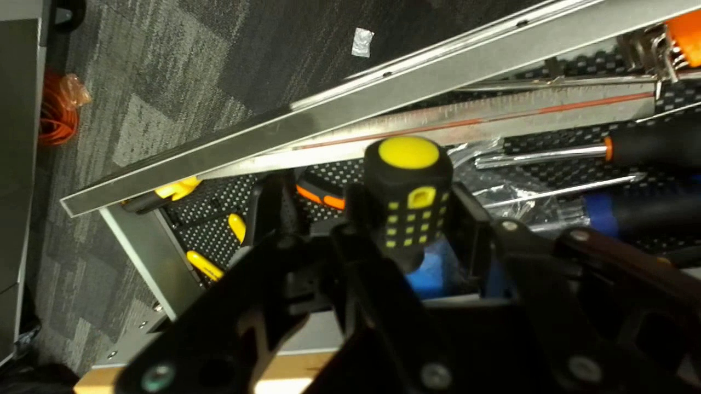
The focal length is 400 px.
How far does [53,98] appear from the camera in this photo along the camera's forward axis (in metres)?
1.263

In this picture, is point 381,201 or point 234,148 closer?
point 381,201

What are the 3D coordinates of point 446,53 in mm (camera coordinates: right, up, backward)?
(49, 75, -207)

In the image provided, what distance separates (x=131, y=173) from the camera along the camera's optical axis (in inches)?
11.87

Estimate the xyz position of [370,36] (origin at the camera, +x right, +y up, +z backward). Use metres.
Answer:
(0.047, 0.381, -0.951)

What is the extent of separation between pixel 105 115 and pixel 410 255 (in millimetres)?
1435

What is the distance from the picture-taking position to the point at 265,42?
1.037 metres

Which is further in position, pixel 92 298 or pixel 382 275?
pixel 92 298

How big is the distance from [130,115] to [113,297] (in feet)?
3.001

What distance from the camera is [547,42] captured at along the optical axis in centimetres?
18.5

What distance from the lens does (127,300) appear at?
173.5 cm

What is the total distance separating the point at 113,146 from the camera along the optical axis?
1.342 m

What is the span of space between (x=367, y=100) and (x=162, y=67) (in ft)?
3.722

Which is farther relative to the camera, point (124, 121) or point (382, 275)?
point (124, 121)

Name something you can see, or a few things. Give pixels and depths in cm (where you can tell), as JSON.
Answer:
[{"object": "screwdriver", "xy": [403, 183], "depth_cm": 13.3}, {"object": "steel ruler", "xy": [547, 121]}]

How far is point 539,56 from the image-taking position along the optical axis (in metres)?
0.188

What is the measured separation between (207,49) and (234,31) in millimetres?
101

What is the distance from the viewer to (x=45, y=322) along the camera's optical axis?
1.966 m
